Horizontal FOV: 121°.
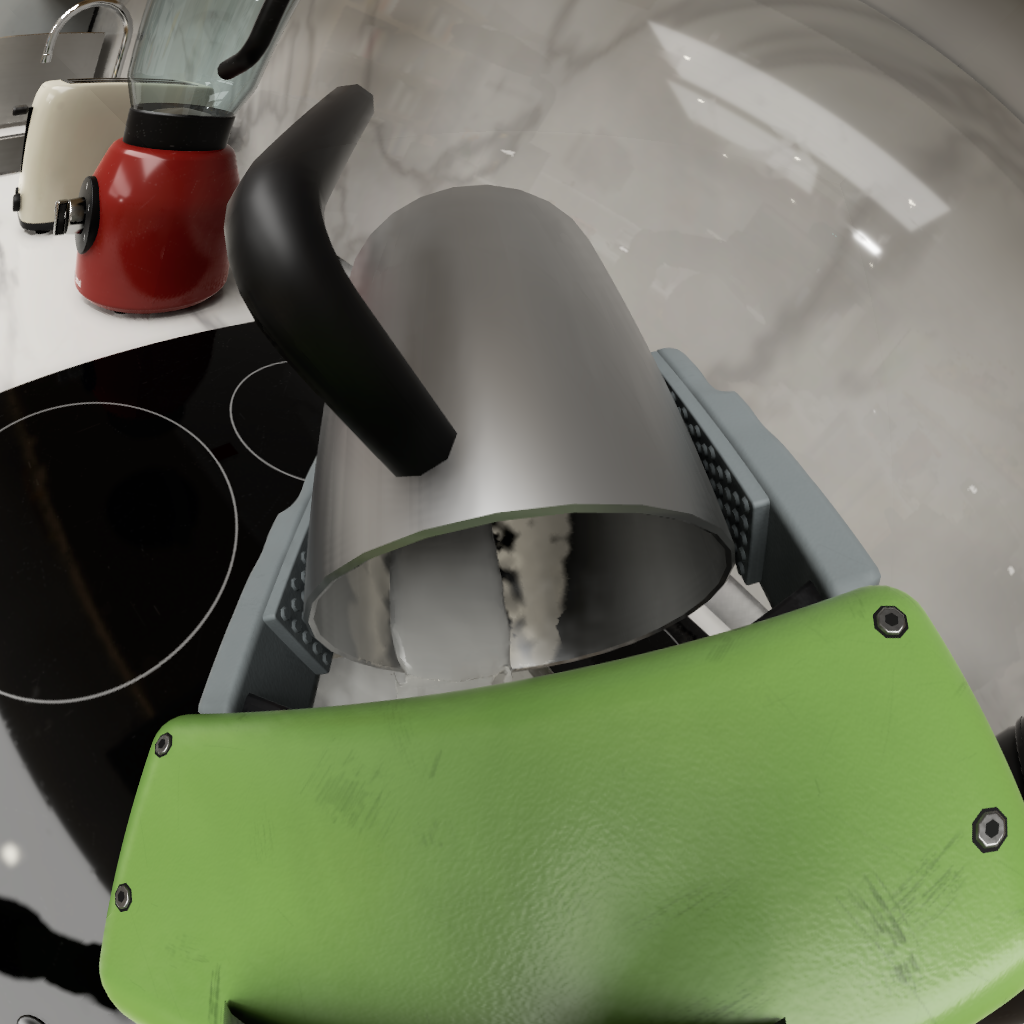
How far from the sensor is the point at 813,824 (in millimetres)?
28

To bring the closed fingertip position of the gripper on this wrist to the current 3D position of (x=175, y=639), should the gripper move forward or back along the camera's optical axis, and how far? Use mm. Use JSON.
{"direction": "forward", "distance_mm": 45}

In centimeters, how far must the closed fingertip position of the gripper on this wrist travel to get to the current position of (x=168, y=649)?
18.8

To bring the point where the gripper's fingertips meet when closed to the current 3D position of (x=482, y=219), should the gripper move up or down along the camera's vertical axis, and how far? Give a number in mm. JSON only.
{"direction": "up", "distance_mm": 48}

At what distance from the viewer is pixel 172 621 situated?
0.634 ft

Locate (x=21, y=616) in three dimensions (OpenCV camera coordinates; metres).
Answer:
(-0.237, 0.051, 0.144)

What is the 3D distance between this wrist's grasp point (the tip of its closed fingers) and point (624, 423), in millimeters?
73

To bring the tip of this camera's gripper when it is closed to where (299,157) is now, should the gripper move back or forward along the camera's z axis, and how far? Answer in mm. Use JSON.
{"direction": "back", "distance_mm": 102}

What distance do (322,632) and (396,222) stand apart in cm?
11.3

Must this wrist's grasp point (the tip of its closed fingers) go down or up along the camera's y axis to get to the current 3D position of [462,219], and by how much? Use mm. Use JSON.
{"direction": "up", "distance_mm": 48}

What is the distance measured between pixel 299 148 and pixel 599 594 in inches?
5.18

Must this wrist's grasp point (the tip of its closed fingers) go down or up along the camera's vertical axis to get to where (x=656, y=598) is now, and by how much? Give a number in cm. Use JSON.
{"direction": "down", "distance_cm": 5.1}

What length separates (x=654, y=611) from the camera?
0.417ft

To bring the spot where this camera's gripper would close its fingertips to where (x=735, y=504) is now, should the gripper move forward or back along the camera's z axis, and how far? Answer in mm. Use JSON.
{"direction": "back", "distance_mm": 61}

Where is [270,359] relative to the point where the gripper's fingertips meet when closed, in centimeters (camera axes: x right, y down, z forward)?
(-19.9, -10.1, 21.5)

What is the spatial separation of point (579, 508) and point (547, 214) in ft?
0.34

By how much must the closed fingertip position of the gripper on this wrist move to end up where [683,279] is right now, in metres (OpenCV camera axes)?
(0.131, -0.145, 0.172)

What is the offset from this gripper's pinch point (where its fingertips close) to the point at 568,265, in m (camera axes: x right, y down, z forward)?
(0.017, -0.031, -0.040)

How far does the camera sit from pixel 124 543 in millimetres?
202

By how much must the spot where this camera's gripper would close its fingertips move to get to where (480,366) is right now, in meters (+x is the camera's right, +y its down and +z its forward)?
(-0.002, 0.003, -0.066)
